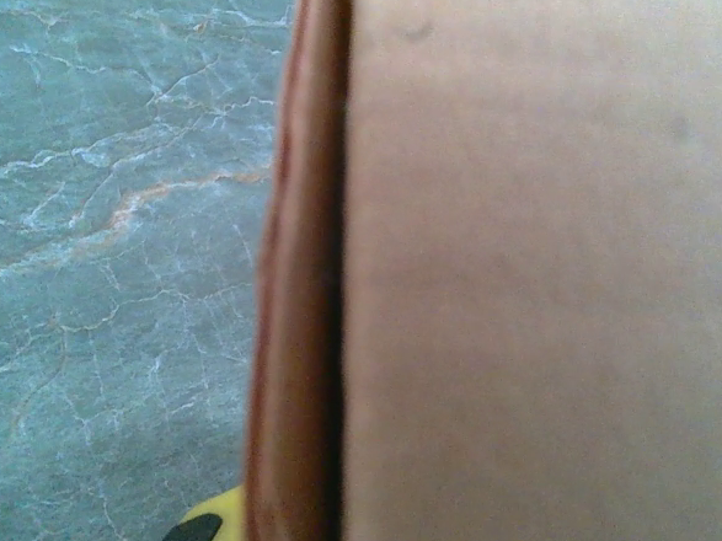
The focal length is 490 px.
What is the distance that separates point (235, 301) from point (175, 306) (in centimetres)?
2.5

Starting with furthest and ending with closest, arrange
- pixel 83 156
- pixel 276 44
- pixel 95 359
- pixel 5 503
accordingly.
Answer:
pixel 276 44
pixel 83 156
pixel 95 359
pixel 5 503

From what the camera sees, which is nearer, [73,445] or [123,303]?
[73,445]

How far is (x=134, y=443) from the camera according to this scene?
170 millimetres

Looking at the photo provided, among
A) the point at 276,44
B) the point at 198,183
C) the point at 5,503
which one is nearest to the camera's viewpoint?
the point at 5,503

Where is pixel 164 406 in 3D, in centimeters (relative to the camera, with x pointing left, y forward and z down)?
(7.3, 17.9, 5.1)

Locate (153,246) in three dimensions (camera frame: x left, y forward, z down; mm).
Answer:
(86, 199, -10)

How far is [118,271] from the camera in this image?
18.9 cm

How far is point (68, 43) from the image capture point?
0.702 ft

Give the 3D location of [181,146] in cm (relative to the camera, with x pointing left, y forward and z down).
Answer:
(8.3, 22.3, -5.7)

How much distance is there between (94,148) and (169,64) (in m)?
0.063

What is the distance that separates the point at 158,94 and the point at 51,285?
104mm

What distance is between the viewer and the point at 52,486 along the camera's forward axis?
15.4 cm

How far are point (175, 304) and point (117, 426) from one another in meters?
0.050

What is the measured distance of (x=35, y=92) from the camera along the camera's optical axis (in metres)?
0.198

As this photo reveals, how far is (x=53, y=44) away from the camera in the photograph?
0.689 feet

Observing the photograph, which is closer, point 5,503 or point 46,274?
point 5,503

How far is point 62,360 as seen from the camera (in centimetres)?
16.8

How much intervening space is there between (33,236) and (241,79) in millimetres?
131

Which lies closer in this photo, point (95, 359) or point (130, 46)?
point (95, 359)

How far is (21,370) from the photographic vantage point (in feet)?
0.530

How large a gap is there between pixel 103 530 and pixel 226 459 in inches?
1.75

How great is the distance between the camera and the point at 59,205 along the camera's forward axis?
0.613ft
